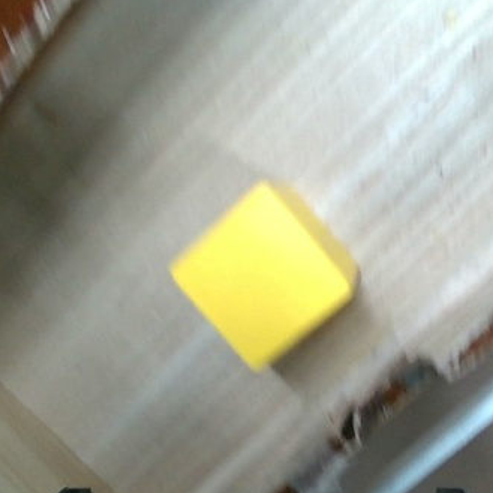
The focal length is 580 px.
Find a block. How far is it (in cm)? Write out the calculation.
Pixel: (265, 274)
Edge pixels: (218, 219), (315, 328)
Span in the image = √((315 − 218)² + (328 − 219)²) = 146 px
True span ≈ 5.2 cm
Depth = focal length × true span ÷ span in the image = 580 × 5.2 ÷ 146 = 20.7 cm
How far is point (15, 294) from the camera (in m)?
0.27
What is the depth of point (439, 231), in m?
0.24
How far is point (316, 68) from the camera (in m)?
0.24
